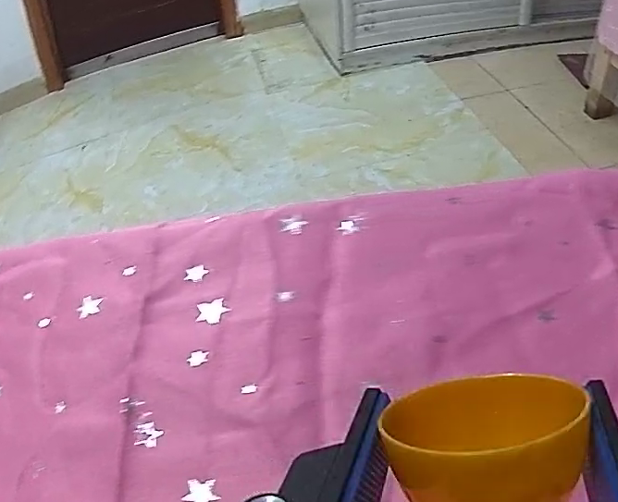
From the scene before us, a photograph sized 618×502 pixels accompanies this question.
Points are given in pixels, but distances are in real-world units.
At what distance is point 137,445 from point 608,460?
0.210 m

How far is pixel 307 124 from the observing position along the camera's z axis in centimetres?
178.7

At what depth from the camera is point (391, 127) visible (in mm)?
1716

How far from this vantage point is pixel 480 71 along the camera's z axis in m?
1.920

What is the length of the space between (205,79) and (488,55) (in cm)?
108.8

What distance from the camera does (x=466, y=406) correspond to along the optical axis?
121mm

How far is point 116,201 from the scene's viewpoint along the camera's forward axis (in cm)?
165.8

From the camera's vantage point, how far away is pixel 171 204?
1.604 meters

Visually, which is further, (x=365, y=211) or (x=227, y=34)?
(x=227, y=34)

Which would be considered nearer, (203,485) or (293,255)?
(203,485)

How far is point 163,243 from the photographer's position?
0.328m

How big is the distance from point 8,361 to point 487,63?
79.34 inches

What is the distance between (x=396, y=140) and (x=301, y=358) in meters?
1.483

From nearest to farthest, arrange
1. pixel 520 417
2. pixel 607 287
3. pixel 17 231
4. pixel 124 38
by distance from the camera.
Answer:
pixel 520 417, pixel 607 287, pixel 17 231, pixel 124 38

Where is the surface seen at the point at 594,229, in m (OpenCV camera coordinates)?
(0.158, -0.013, 0.288)

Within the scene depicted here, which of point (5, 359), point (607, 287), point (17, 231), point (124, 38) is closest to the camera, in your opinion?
point (607, 287)

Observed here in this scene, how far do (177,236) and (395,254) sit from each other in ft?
0.422

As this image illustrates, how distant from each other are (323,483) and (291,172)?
1.555 m

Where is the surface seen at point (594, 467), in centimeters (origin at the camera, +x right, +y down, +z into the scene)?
(5.0, 4.0, 8.8)

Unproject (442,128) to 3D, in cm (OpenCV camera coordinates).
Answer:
(39.9, -37.6, 168.1)

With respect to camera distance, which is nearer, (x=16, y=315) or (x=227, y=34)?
(x=16, y=315)

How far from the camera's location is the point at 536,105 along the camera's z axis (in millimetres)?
1733

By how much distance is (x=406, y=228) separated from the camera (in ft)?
1.017
